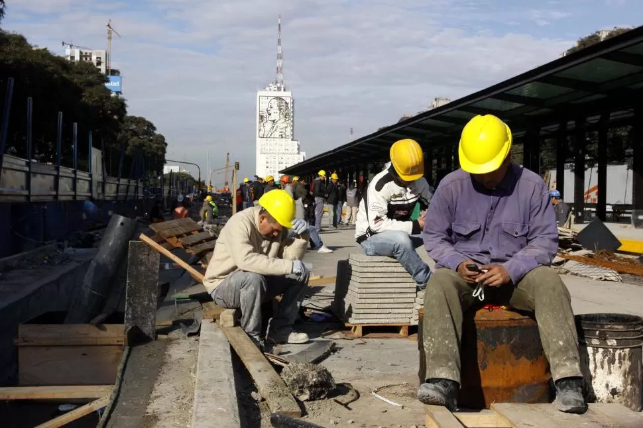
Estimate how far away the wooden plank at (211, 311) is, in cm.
678.1
